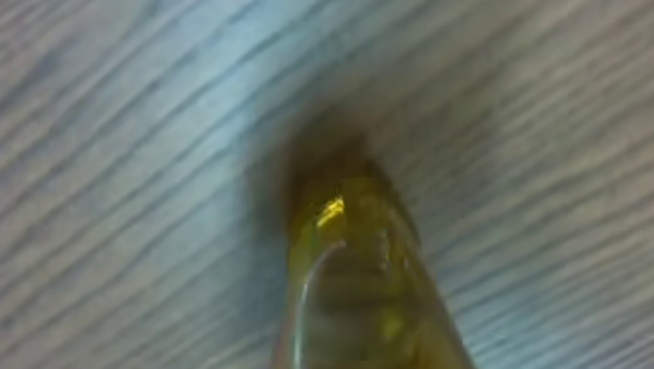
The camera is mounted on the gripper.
the spot at pixel (346, 150) ↔ the spot at pixel (546, 261) distance (mm): 85
the spot at pixel (546, 261) camera range (mm): 186
range to the spot at pixel (166, 182) (mm): 184
the spot at pixel (488, 320) distance from the spot at pixel (512, 264) (mm): 24
the spot at pixel (488, 320) depth from viewpoint (mm): 192
depth to the spot at pixel (512, 264) (mm): 187
